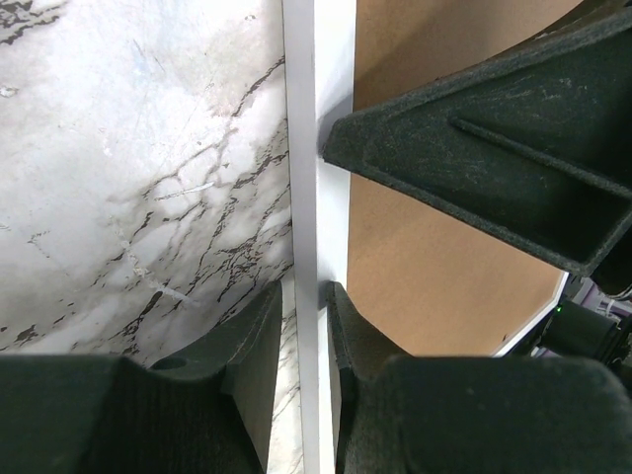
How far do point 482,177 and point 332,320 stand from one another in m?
0.058

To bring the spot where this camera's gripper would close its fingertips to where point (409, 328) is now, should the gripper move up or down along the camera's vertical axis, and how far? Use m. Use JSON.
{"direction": "down", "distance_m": 0.031}

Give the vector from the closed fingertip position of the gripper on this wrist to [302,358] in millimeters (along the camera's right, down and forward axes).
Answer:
(-1, 35, 27)

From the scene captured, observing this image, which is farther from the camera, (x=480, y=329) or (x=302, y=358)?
(x=480, y=329)

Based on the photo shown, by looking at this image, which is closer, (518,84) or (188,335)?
(518,84)

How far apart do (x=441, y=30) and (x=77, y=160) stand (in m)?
0.128

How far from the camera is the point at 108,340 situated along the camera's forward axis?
116mm

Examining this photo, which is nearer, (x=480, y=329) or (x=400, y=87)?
(x=400, y=87)

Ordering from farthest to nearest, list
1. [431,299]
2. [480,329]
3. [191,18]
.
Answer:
[480,329]
[431,299]
[191,18]

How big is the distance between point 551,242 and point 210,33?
10.9 cm

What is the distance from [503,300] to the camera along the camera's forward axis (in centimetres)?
31.3

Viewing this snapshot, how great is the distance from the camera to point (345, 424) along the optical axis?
2.25 inches

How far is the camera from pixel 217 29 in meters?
0.101

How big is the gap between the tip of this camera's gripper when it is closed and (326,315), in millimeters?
17

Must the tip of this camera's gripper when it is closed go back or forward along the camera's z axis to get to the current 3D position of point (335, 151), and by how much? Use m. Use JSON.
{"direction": "back", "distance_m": 0.033}

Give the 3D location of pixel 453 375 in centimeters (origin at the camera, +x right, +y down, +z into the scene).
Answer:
(1.1, 1.1, 3.2)

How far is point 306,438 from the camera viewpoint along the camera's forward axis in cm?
20.8

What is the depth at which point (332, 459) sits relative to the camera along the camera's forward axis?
213mm

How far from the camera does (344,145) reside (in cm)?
11.4

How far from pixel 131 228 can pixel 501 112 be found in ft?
0.342

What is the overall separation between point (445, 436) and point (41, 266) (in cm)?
10.4

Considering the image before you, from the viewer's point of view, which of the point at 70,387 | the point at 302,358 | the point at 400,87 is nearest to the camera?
the point at 70,387

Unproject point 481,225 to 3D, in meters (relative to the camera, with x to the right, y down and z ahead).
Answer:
(0.047, -0.005, 0.112)

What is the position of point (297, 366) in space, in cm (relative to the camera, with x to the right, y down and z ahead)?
(-1.0, 5.9, 18.3)

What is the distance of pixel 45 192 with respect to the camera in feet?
0.298

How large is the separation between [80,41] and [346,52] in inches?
2.63

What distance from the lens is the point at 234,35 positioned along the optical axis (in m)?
0.104
